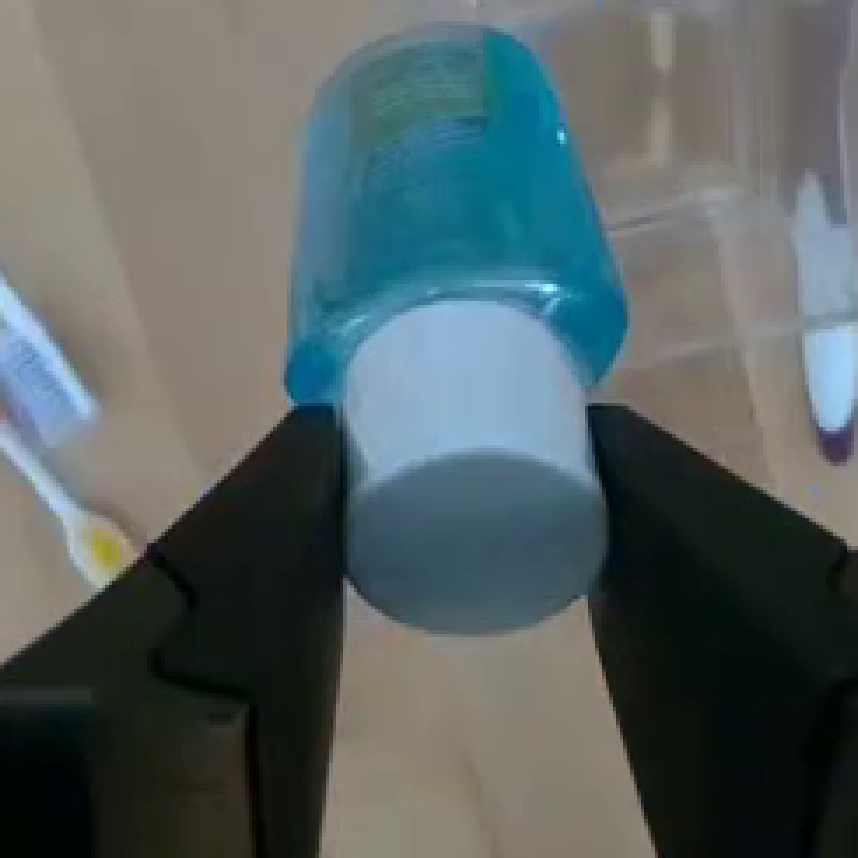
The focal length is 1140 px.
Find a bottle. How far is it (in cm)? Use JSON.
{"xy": [460, 309], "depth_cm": 10.4}
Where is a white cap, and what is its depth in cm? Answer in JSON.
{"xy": [478, 499], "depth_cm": 9.0}
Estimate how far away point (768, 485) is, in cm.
27.2
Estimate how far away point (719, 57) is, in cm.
25.0
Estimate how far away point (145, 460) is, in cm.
29.5
